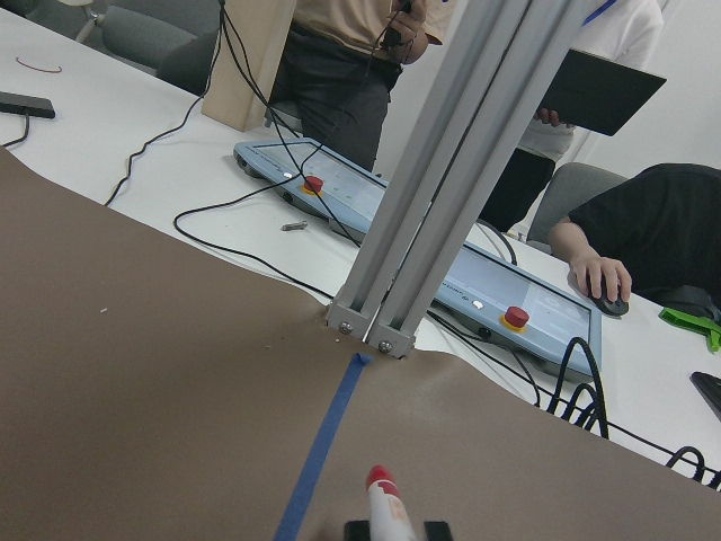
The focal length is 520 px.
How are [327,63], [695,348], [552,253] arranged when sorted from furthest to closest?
1. [327,63]
2. [552,253]
3. [695,348]

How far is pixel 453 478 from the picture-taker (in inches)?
12.76

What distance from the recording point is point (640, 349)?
0.860 meters

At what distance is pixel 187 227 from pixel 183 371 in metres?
0.384

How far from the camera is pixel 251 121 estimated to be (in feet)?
3.404

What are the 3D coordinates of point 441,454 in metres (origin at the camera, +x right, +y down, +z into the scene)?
(0.052, 0.117, 0.337)

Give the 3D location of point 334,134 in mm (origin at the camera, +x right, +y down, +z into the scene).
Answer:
(-63, -330, 1250)

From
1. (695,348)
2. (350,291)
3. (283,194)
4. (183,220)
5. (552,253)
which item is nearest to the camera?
(350,291)

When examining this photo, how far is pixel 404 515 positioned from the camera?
0.196m

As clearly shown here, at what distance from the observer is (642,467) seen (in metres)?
0.406

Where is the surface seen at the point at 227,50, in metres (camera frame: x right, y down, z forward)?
(-0.245, -0.409, 0.960)

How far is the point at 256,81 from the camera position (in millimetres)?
990

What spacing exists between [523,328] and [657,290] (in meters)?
0.662

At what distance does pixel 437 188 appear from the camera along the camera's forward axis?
13.49 inches

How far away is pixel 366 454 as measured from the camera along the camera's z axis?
12.36 inches

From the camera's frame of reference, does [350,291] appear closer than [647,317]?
Yes

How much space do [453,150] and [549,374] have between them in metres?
0.450

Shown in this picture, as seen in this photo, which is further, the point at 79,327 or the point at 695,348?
the point at 695,348

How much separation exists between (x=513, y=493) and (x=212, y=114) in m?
0.906

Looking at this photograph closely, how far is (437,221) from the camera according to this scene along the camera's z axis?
1.140 ft

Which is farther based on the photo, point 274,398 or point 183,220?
point 183,220

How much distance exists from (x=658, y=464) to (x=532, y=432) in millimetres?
117

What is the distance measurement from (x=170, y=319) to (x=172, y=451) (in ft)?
0.344
